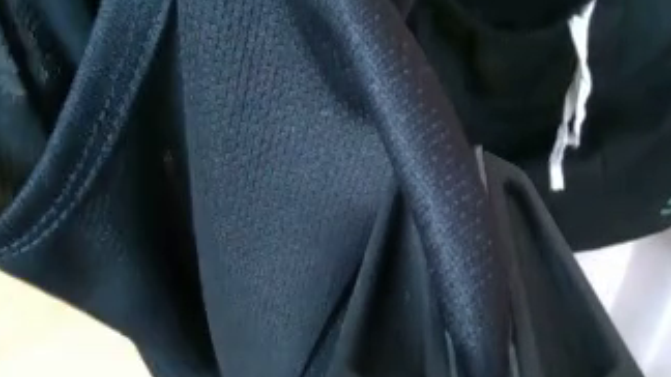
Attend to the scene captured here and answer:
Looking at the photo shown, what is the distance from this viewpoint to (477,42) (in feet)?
1.513

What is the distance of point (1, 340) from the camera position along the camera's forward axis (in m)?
1.296

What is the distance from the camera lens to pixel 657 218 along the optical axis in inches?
25.45

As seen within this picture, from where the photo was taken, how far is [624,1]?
449mm

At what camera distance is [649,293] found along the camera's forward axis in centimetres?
82.6

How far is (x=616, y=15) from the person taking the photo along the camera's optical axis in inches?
17.83

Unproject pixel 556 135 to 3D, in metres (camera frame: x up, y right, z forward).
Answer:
(0.042, 0.175, 0.514)

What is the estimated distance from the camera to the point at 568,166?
0.527 m

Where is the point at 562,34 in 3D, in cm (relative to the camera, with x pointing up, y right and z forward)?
(10.6, 15.6, 44.7)

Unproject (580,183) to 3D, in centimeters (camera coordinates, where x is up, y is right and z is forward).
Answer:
(0.4, 20.7, 54.4)

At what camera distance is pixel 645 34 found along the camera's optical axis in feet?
1.537

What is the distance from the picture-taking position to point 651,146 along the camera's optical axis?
1.740 ft
